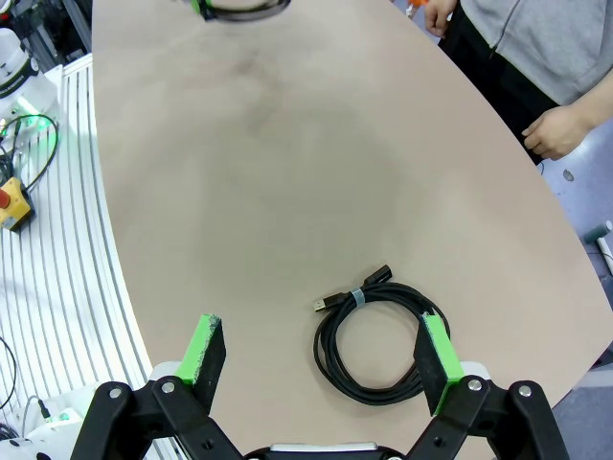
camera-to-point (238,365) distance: 34.9 cm
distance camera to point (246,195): 41.8 cm
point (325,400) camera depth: 33.9 cm
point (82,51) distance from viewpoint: 148.5 cm
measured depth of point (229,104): 46.9 cm
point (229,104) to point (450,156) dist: 32.3 cm
